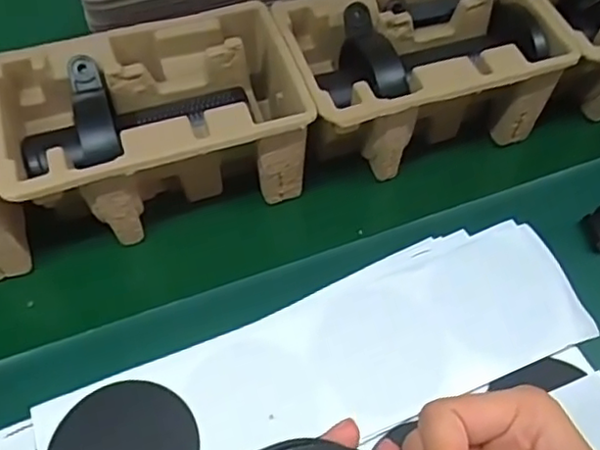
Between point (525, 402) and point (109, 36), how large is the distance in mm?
429

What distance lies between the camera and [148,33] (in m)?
0.534

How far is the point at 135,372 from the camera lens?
447 mm

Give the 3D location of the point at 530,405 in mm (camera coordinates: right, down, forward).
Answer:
(89, 69, 236)

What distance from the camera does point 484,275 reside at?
0.491m

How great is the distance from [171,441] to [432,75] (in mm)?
330

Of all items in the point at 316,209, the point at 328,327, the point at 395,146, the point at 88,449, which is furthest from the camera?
the point at 316,209

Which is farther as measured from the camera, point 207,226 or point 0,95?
point 207,226

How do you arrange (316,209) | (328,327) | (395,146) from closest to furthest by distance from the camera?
(328,327), (395,146), (316,209)

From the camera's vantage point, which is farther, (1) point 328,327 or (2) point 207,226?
(2) point 207,226

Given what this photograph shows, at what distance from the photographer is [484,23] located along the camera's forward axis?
0.569 metres

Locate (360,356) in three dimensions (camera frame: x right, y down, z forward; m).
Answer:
(0.044, 0.095, 0.456)

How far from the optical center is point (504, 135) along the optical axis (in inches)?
22.99

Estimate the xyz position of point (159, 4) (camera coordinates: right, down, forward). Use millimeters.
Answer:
(-124, -194, 570)

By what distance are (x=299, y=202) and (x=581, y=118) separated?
295 millimetres

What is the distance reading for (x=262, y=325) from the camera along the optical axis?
46.3 cm

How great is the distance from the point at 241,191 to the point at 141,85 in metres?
0.120

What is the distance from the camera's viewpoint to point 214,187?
1.811ft

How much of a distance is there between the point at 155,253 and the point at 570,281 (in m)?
0.353

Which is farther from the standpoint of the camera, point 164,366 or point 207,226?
point 207,226

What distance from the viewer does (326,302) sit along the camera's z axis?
18.76 inches

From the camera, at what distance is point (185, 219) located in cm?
56.6

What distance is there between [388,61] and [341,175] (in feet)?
0.384
